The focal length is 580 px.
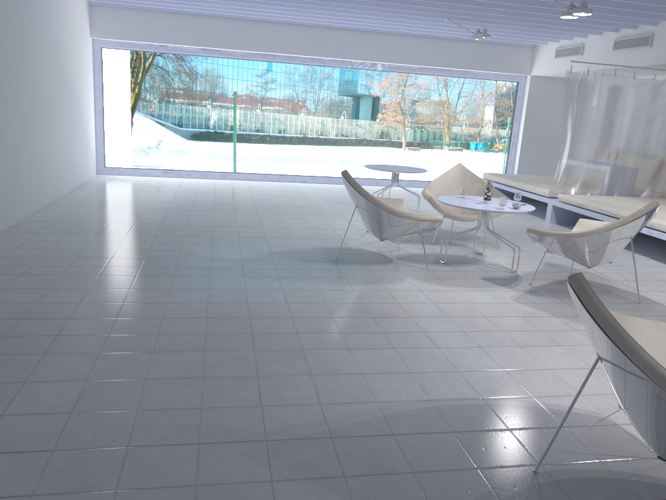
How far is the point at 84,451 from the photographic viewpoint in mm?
2040

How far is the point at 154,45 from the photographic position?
28.5 ft

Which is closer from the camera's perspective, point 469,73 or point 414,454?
point 414,454

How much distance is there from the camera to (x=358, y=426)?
7.63 ft

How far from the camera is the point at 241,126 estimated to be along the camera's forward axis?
35.4ft

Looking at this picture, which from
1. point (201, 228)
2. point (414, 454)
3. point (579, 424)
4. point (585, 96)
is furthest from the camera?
point (585, 96)

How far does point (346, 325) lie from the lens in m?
3.41

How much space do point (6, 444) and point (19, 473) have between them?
0.20 meters

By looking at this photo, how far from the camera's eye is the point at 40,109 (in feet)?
20.1

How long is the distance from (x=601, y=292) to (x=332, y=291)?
2109 millimetres

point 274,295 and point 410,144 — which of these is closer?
point 274,295

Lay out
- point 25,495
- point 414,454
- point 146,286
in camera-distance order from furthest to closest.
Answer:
point 146,286, point 414,454, point 25,495

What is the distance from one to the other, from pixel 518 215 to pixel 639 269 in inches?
104

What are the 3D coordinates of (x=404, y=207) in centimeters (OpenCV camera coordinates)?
(65, -39, 527)

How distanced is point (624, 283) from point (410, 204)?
3.77 m

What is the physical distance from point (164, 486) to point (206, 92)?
9543 mm

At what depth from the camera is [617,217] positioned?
6074 mm

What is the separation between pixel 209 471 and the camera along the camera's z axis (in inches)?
77.9

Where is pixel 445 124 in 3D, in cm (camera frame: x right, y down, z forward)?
(225, -251, 1152)

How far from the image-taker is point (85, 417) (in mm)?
2253

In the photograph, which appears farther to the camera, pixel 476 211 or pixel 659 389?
pixel 476 211

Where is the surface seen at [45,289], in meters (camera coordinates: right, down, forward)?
(-1.83, 0.25, 3.67)

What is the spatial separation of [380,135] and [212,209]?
214 inches
